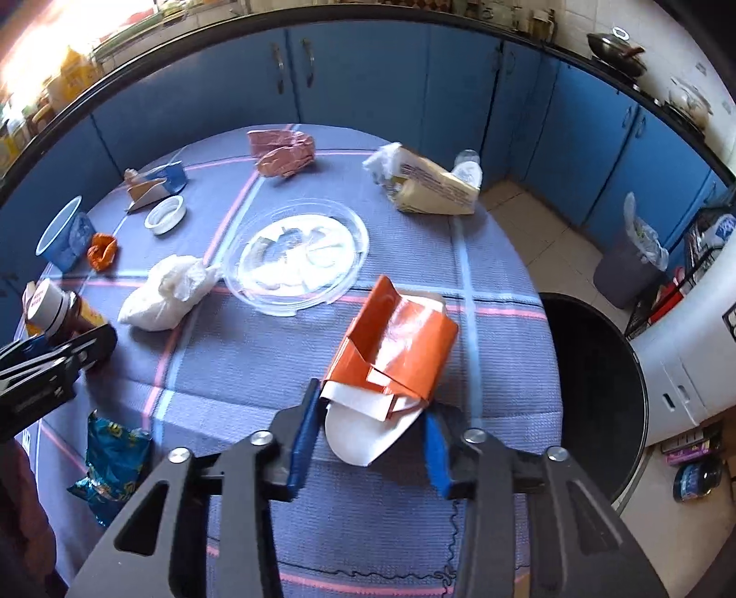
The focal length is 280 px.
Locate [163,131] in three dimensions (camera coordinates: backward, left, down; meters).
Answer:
(-0.320, 0.355, -0.315)

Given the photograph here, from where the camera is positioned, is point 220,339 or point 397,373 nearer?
point 397,373

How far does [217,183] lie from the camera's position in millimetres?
222

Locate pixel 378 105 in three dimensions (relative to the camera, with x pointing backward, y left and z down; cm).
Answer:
(-55.2, -2.8, -50.4)

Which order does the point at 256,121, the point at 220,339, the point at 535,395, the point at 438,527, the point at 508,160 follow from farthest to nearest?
the point at 508,160 > the point at 256,121 > the point at 220,339 > the point at 535,395 > the point at 438,527

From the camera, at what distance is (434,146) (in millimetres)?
776

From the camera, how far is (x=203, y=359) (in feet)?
0.444

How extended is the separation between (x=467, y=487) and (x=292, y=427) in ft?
0.188

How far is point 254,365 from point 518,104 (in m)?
1.295

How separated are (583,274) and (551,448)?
48.25 inches

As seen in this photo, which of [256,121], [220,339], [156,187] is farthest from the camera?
[256,121]

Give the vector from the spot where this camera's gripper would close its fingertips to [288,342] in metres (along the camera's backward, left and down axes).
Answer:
(-0.012, 0.041, -0.021)

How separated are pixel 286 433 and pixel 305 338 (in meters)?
0.064

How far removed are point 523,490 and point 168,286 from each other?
18.3 centimetres

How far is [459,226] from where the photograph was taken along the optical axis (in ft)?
0.597

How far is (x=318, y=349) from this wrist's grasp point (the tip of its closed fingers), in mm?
32

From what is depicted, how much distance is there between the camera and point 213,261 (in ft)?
0.561

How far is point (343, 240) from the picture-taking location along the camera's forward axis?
17.5cm

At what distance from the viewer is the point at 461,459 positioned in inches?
2.82

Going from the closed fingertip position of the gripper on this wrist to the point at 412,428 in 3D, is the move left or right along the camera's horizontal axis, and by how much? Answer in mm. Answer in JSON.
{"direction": "right", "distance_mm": 19}

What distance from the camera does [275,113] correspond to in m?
0.436

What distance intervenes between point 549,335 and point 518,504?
0.310 ft

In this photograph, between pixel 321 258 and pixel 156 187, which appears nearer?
pixel 321 258

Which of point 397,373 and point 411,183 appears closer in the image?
point 397,373

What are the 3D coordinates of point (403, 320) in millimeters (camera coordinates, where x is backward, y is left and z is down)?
(-106, -13, 3)

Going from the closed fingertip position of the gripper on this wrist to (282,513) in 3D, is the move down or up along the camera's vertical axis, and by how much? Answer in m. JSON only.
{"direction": "down", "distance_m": 0.052}

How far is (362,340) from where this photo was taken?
0.105m
